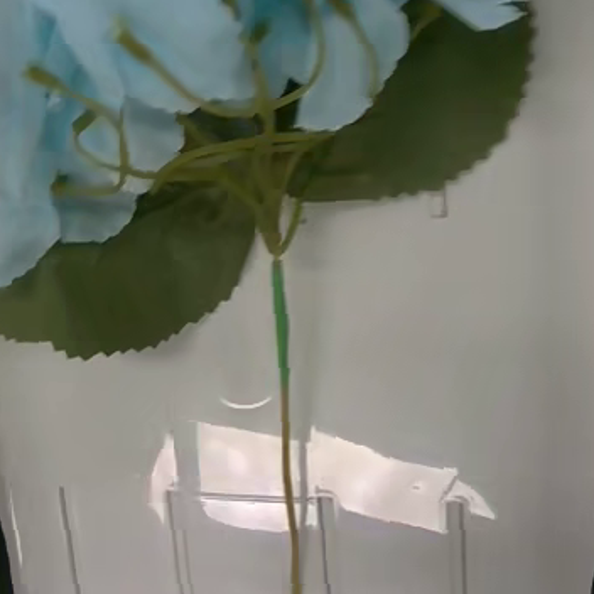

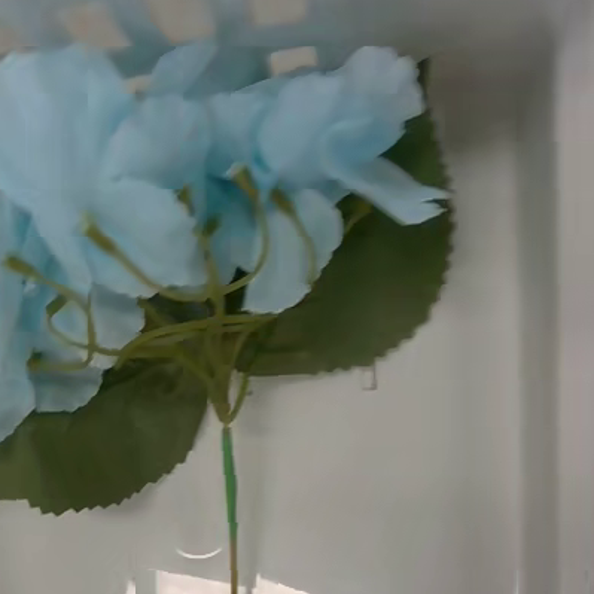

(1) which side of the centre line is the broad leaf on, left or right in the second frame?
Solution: left
